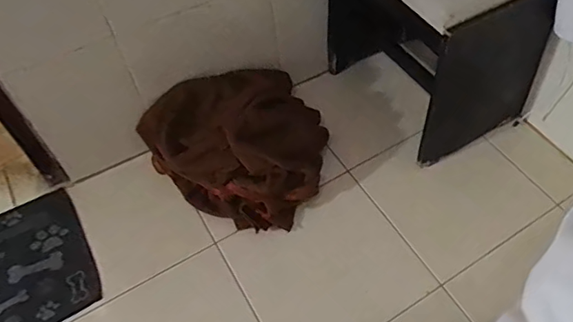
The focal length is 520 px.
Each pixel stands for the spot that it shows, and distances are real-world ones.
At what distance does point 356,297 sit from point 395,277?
101 mm

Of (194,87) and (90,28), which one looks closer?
(90,28)

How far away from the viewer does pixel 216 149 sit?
1.303 meters

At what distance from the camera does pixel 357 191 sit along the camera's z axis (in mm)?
1373

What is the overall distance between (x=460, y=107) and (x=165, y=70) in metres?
0.794

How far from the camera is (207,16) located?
136.9 cm

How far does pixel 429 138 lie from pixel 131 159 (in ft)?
2.624

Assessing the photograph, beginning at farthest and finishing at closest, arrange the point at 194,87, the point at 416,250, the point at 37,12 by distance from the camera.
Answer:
the point at 194,87 → the point at 416,250 → the point at 37,12

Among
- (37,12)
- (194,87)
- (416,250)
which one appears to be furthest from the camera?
(194,87)

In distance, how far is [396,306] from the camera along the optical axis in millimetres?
1175

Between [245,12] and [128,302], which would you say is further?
[245,12]

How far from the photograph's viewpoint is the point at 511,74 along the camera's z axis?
126.9 cm

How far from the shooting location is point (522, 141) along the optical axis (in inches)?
54.15

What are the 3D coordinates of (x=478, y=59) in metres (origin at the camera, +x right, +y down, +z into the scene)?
(0.441, -0.232, 1.147)

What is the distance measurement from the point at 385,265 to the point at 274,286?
0.865 feet

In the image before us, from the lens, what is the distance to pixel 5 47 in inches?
45.72

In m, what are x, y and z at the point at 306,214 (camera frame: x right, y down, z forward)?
(0.054, 0.135, 1.348)

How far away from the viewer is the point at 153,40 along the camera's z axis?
135.8 centimetres

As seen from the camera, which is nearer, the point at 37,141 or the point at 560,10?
the point at 560,10

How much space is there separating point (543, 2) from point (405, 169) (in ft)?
1.737

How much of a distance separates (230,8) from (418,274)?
83.2cm

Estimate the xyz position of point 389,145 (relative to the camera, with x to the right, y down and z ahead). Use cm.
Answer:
(28.8, -4.4, 143.3)

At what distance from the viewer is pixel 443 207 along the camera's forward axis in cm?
124.9
